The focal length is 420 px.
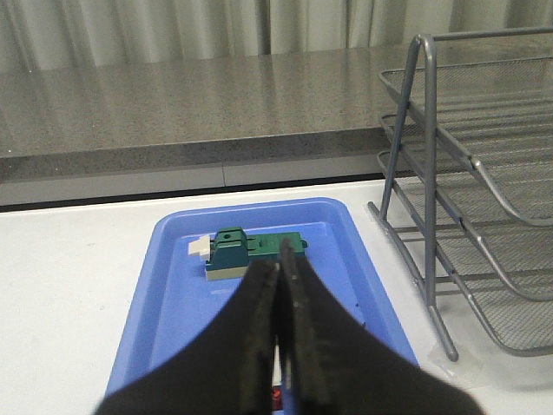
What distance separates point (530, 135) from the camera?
47.4cm

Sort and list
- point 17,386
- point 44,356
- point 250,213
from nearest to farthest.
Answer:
point 17,386, point 44,356, point 250,213

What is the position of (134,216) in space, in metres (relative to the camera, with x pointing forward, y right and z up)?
(0.658, -0.219, -0.014)

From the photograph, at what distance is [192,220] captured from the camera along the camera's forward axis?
59.2 cm

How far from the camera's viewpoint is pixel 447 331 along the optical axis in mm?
414

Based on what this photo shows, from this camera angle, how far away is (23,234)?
635mm

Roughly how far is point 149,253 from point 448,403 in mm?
500

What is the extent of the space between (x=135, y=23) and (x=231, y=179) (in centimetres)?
70.1

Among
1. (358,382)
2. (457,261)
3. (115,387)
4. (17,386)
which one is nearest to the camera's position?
(358,382)

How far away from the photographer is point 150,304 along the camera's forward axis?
464mm

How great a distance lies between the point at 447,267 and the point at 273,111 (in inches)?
17.75

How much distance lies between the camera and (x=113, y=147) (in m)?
0.655

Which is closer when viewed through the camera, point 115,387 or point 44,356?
point 115,387

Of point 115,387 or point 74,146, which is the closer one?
point 115,387

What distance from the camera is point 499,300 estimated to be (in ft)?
1.477

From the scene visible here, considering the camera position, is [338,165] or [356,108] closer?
[338,165]

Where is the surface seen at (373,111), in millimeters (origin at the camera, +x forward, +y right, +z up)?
(718, 165, 163)

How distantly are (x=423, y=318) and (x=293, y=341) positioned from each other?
1.324 ft

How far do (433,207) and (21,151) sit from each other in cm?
60.4

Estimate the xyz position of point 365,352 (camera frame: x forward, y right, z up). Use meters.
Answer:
(0.073, 0.015, -0.024)

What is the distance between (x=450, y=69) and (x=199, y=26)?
2.513 ft

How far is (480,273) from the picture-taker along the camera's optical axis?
1.577 ft

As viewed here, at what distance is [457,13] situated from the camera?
123.7 cm
